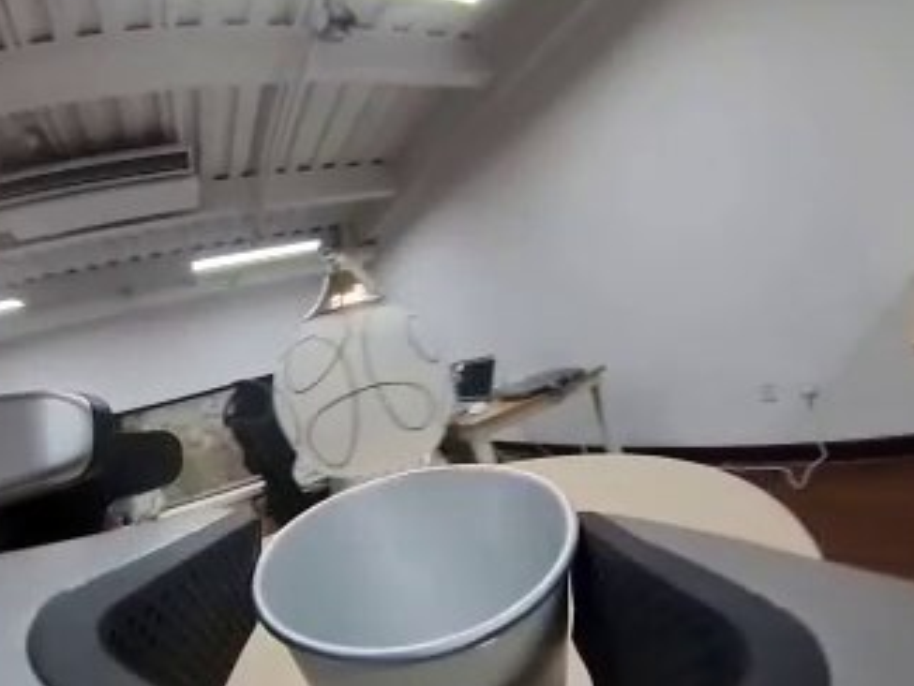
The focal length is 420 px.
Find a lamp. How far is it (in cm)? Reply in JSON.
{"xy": [361, 395], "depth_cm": 25.5}
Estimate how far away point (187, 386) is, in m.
4.363
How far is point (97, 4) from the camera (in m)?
1.463
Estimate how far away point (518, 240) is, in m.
2.938
